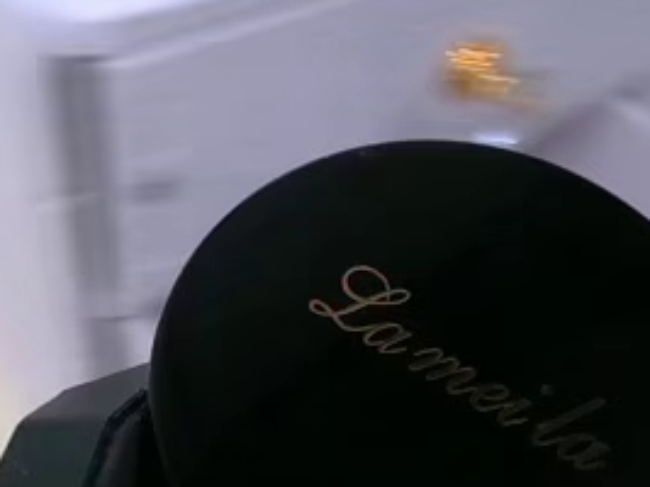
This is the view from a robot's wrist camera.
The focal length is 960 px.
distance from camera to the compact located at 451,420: 78 millimeters
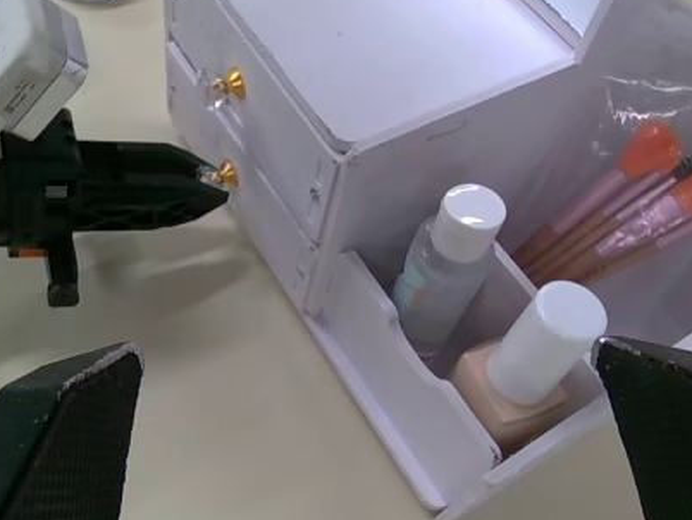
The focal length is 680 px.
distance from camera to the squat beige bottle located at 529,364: 230 millimeters
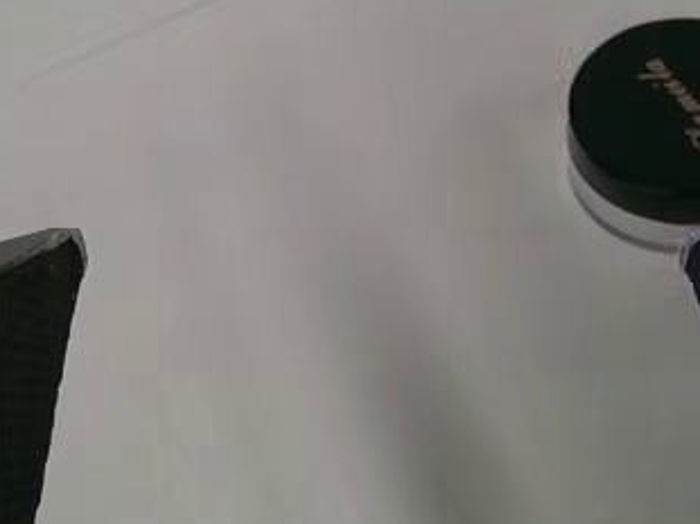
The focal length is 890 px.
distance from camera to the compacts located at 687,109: 209 millimeters
